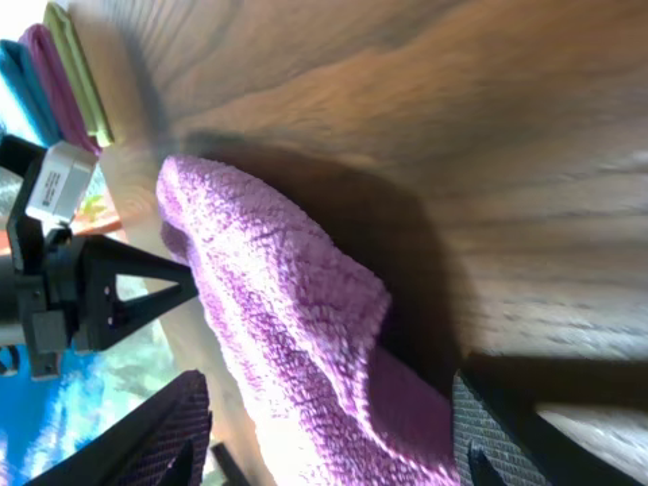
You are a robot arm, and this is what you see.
- How far into the scene is the spot at (444,30), counting from the camera, in cm? Digits only.
= 6.8
- What's the camera's distance to the spot at (111,209), in cm? Digits only.
= 117.2
- Quick one: depth of the spot at (232,128), in cm? Digits only.
= 16.3
